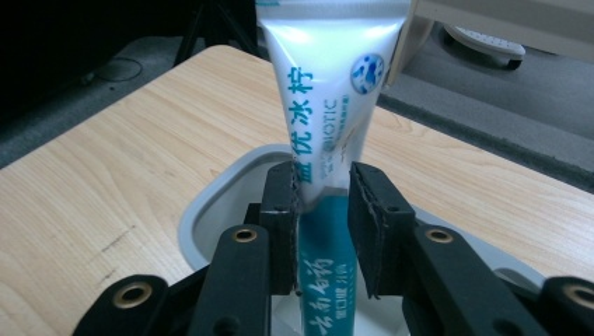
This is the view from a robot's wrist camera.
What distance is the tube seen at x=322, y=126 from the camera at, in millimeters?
84 mm

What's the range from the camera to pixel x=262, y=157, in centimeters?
15.5 cm

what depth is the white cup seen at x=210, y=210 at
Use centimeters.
14.4 cm

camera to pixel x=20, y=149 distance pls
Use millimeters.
1091 mm

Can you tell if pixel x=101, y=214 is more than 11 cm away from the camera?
Yep

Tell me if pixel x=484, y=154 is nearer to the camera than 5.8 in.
Nope

